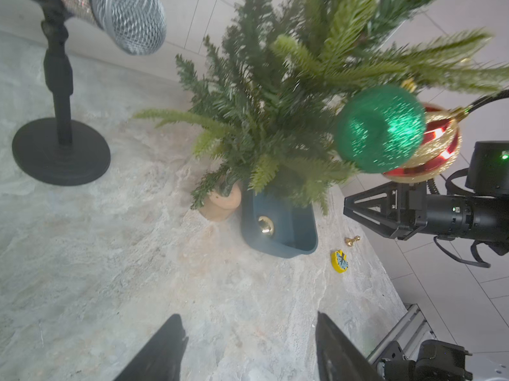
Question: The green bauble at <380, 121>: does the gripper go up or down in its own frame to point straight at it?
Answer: Up.

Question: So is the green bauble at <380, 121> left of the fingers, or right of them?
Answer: Right.

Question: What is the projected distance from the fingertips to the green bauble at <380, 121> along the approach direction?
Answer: 0.078 meters.

